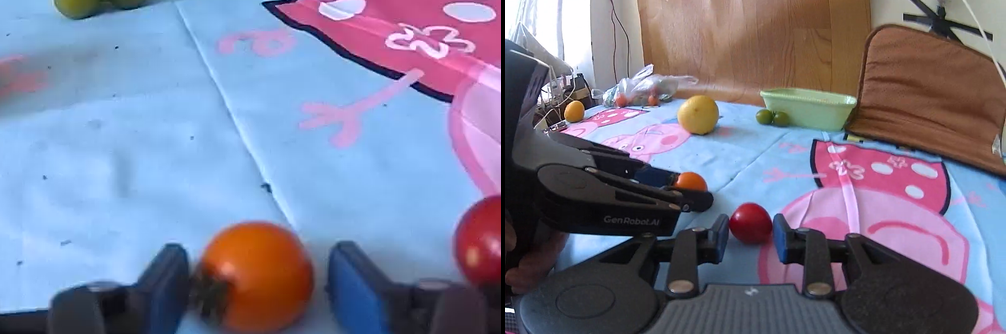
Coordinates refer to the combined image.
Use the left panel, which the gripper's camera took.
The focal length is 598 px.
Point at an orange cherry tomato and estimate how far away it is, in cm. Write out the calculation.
Position in the image: (258, 275)
Edge pixels: (239, 223), (281, 332)
Apparent size = √((281 - 239)² + (332 - 223)²) = 117 px
Real size ≈ 2.9 cm
Distance from the camera = focal length × real size / apparent size = 598 × 2.9 / 117 = 14.8 cm
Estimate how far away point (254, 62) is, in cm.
26.9
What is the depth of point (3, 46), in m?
0.304
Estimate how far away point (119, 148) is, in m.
0.218
